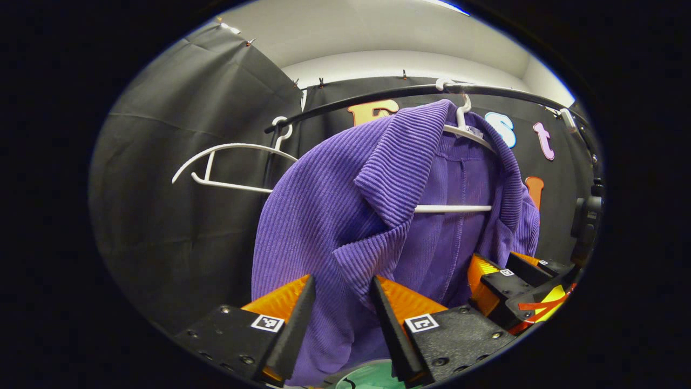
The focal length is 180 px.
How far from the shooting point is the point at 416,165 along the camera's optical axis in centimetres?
10.5

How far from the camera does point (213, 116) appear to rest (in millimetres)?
395

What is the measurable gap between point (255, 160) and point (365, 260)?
0.687 metres

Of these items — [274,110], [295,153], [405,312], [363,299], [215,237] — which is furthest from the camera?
[295,153]

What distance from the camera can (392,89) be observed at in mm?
197

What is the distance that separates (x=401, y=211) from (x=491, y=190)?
0.159 m

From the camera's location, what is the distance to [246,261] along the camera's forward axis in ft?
1.892

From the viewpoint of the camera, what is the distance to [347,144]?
114mm

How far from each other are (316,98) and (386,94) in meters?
0.897

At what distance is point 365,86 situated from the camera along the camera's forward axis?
31.87 inches

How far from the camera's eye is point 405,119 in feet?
0.359

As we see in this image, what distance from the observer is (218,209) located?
1.557 feet

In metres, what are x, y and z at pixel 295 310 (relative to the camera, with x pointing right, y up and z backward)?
(-0.026, -0.067, -0.068)

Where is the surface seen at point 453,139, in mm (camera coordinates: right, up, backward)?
(125, 76, -160)

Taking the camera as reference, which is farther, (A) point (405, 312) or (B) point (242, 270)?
(B) point (242, 270)

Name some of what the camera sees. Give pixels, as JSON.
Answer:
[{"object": "hamper", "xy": [367, 376]}, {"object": "empty hanger", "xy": [227, 162]}]

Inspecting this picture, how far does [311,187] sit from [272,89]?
0.886 meters

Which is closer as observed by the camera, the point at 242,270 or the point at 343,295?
the point at 343,295
